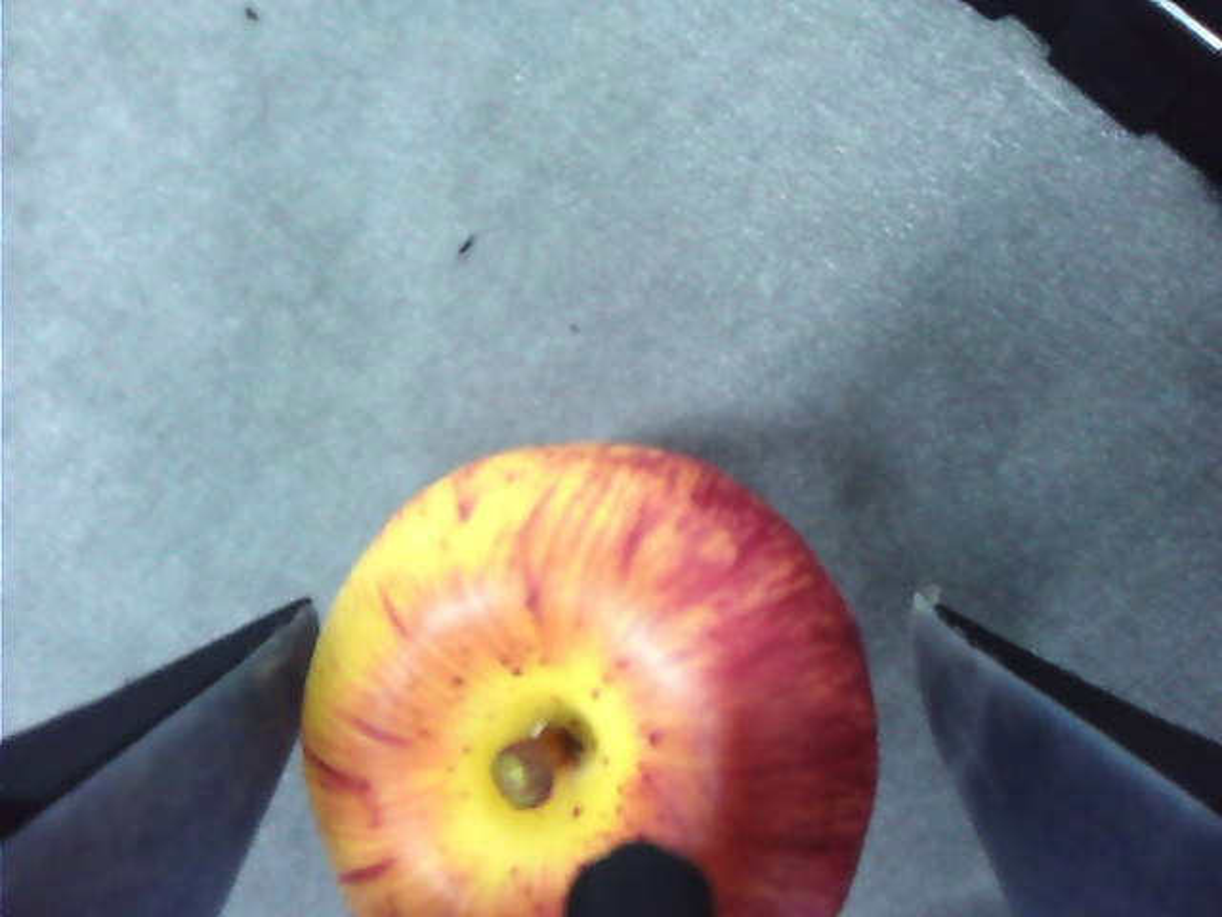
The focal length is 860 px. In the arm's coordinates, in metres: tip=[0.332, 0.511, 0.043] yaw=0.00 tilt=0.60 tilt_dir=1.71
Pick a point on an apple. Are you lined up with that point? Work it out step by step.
Apple: at (587, 650)
Going straight down, the gripper lands at: (625, 622)
Gap right in the image ≈ 0.000 m
Gap up in the image ≈ -0.004 m
Image right, in the arm's axes = (cos(yaw), sin(yaw)) = (cos(0.00), sin(0.00)) = (1.000, 0.000)
Image up, in the arm's axes = (-sin(yaw), cos(yaw)) = (0.000, 1.000)
Move = gap right × image right + gap up × image up = 0.000 × (1.000, 0.000) + (-0.004) × (0.000, 1.000) = (0.000, -0.004) m
New position = tip + move = (0.332, 0.511) + (0.000, -0.004) = (0.332, 0.507) m
Distance to move = √(0.000² + (-0.004)²) = 0.004 m
Lined up (within 0.02 m)? 0.004 < 0.02, so yes
